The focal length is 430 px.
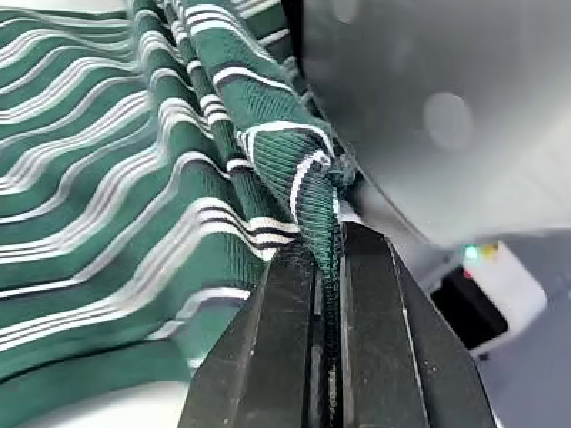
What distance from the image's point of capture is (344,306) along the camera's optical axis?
0.217 feet

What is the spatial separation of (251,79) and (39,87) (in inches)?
7.24

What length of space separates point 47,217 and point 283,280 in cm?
16.8

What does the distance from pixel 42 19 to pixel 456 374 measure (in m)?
0.303

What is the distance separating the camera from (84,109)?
23.4cm

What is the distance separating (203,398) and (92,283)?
0.148 meters

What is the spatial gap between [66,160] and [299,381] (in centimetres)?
19.7

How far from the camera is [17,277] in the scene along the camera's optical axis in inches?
7.37

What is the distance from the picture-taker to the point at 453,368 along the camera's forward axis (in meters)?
0.058

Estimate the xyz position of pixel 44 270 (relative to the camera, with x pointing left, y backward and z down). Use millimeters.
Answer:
(102, -189, 24)

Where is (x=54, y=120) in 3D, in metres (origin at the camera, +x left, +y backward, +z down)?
(0.118, -0.229, -0.048)

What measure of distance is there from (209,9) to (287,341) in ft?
0.336

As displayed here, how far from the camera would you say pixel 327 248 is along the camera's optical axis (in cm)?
7.8

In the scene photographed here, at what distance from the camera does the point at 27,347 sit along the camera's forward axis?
0.576ft

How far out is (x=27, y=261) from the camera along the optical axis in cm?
19.0

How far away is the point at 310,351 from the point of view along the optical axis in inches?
2.45

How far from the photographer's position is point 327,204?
0.082 metres

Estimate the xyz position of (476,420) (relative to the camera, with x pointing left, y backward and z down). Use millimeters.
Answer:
(-24, -53, 26)
